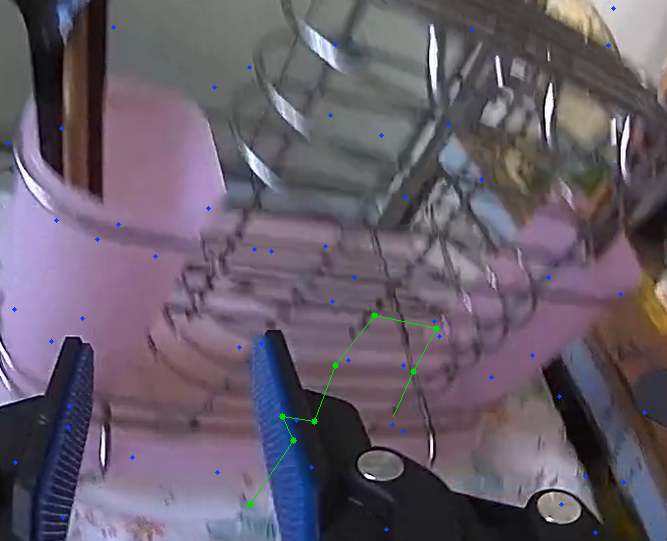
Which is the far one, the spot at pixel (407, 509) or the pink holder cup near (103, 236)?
The pink holder cup near (103, 236).
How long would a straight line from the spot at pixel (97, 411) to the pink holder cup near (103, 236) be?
Roughly 0.117 m.
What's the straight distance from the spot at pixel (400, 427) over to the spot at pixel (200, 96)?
Roughly 0.881 m.
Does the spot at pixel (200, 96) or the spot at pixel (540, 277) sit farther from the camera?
The spot at pixel (200, 96).
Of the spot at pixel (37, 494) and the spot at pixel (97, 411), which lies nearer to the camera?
The spot at pixel (37, 494).
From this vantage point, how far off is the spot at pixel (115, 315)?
Roughly 0.181 m.
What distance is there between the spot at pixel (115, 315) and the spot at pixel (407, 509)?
Roughly 0.132 m.
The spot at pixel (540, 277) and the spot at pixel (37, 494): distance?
Roughly 0.236 m.
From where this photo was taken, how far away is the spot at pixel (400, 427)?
Roughly 0.312 m.
